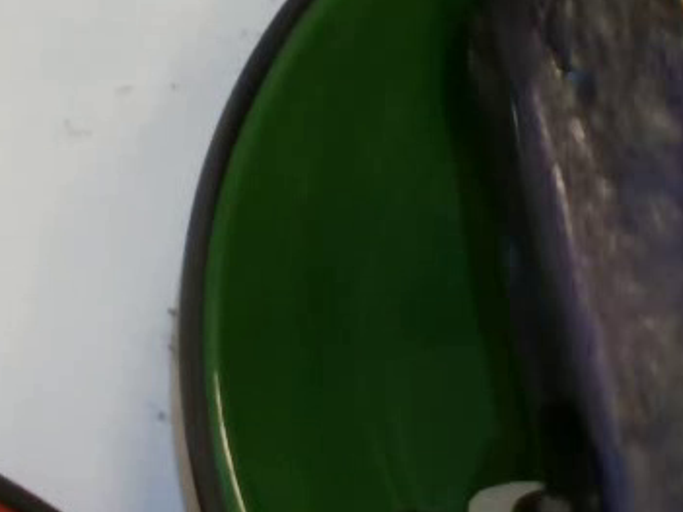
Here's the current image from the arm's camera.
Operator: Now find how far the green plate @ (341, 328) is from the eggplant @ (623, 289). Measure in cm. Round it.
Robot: The distance is about 7 centimeters.
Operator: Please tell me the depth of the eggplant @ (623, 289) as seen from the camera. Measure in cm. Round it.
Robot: Roughly 18 centimeters.
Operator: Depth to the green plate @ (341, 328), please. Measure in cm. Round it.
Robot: The depth is 23 centimeters.
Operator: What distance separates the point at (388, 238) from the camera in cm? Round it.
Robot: Estimated at 24 centimeters.
